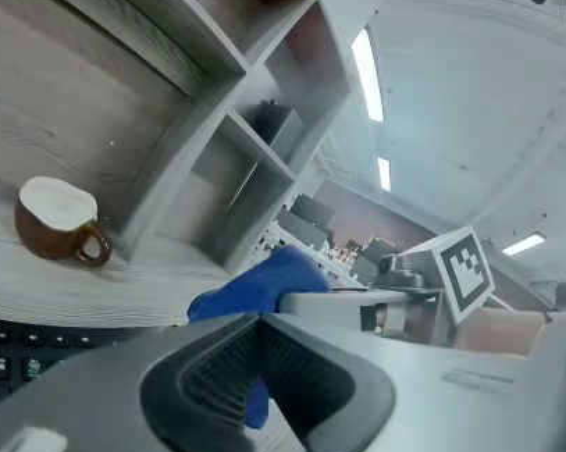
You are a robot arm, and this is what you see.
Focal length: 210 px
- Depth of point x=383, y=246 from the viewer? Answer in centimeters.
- roughly 251.2 cm
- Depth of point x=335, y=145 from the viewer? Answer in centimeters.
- roughly 443.8 cm
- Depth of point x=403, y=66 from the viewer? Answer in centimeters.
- roughly 176.4 cm
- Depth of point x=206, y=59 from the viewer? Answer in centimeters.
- roughly 25.9 cm
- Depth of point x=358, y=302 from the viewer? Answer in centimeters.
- roughly 15.0 cm
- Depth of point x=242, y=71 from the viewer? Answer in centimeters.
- roughly 25.4 cm
